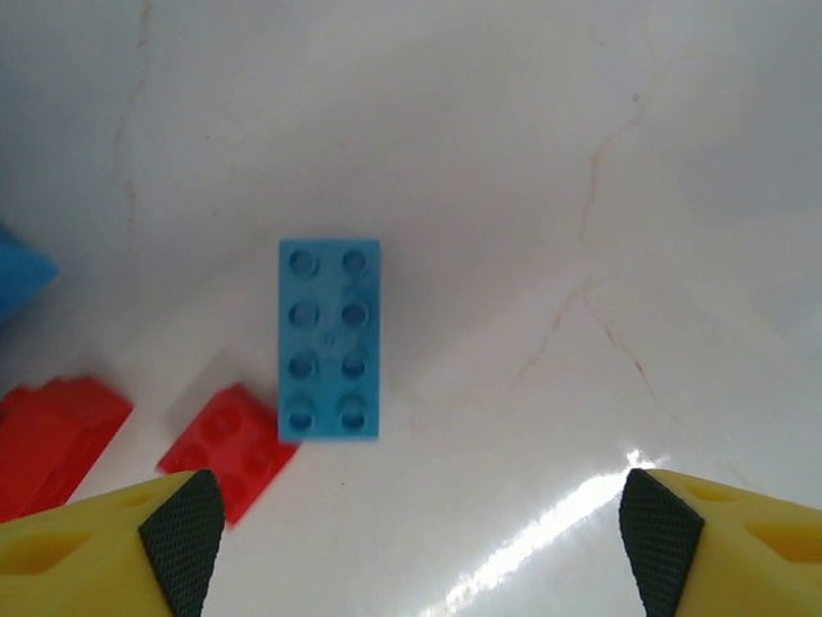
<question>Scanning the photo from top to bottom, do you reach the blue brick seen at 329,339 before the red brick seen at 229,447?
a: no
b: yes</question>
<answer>b</answer>
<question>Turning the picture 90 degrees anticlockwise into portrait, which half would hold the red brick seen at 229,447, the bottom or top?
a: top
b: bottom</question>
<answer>b</answer>
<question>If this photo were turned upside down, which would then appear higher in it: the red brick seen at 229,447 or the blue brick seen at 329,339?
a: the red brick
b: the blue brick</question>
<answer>a</answer>
